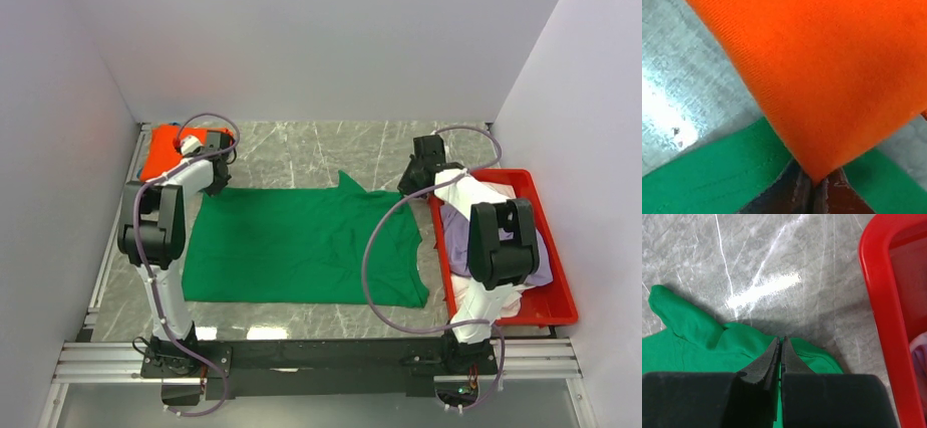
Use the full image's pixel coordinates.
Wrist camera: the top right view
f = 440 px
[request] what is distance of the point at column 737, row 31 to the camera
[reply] about 140 millimeters
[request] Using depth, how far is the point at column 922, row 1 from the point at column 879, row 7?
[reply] about 14 millimeters
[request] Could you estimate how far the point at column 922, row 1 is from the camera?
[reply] about 136 millimeters
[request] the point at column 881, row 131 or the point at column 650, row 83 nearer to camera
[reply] the point at column 881, row 131
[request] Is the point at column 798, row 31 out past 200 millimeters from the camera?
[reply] no
